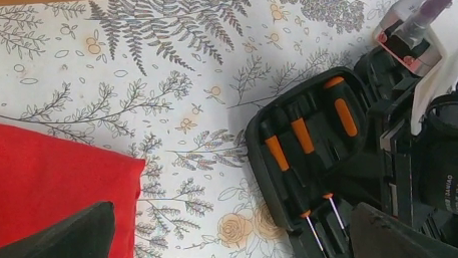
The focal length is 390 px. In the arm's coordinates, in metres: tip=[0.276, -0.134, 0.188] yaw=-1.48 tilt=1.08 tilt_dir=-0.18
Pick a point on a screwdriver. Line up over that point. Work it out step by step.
Screwdriver: pixel (292, 184)
Spot straight below the gripper: (136, 211)
Error right in the image ≈ 0.132 m
Error up in the image ≈ 0.024 m
Image right, in the arm's axes = (cos(yaw), sin(yaw)) = (cos(-1.48), sin(-1.48)) = (0.091, -0.996)
Image up, in the arm's axes = (-sin(yaw), cos(yaw)) = (0.996, 0.091)
Move = error right × image right + error up × image up = 0.132 × (0.091, -0.996) + 0.024 × (0.996, 0.091) = (0.036, -0.129) m
Target = tip + move = (0.276, -0.134) + (0.036, -0.129) = (0.312, -0.263) m
Distance to move = √(0.036² + (-0.129)²) = 0.134 m
Already lined up (within 0.02 m)? 0.134 ≥ 0.02, so no
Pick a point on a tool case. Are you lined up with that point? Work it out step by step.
Tool case: pixel (350, 164)
Spot straight below the gripper: (136, 211)
Error right in the image ≈ 0.166 m
Error up in the image ≈ 0.040 m
Image right, in the arm's axes = (cos(yaw), sin(yaw)) = (cos(-1.48), sin(-1.48)) = (0.091, -0.996)
Image up, in the arm's axes = (-sin(yaw), cos(yaw)) = (0.996, 0.091)
Move = error right × image right + error up × image up = 0.166 × (0.091, -0.996) + 0.040 × (0.996, 0.091) = (0.055, -0.162) m
Target = tip + move = (0.276, -0.134) + (0.055, -0.162) = (0.331, -0.296) m
Distance to move = √(0.055² + (-0.162)²) = 0.171 m
Lined up (within 0.02 m)? 0.171 ≥ 0.02, so no
